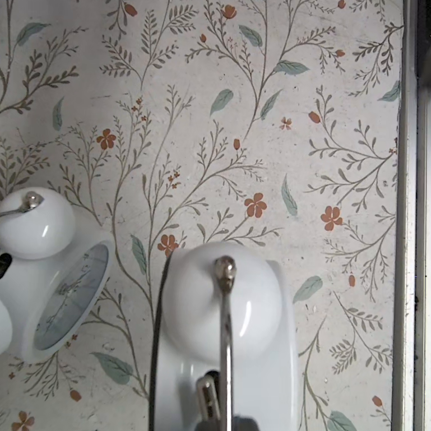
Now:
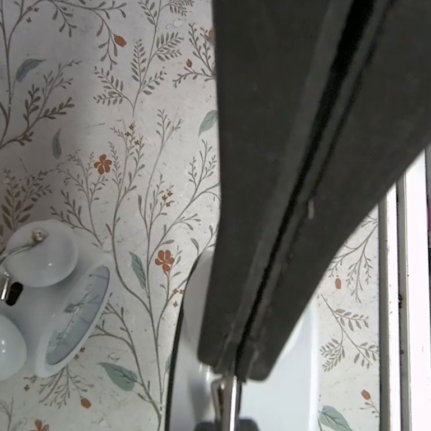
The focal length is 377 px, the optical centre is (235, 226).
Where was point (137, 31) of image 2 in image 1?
[149, 1]
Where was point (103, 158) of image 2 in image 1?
[107, 132]
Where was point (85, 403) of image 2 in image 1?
[75, 396]
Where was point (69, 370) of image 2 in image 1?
[59, 358]
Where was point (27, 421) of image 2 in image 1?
[11, 412]
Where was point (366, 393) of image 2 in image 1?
[377, 400]
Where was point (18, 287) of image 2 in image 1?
[6, 259]
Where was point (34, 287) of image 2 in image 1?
[24, 259]
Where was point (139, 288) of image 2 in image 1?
[139, 274]
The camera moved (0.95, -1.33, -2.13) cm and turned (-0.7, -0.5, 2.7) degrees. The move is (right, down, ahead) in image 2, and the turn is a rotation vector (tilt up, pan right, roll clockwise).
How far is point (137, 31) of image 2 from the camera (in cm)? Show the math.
Match in image 1: (149, 1)
Lens distortion: small, but non-square pixels can throw off triangulation
Estimated depth ≈ 32.1 cm
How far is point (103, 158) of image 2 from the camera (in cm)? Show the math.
Match in image 1: (107, 132)
Lens distortion: small, but non-square pixels can throw off triangulation
Estimated depth ≈ 30.5 cm
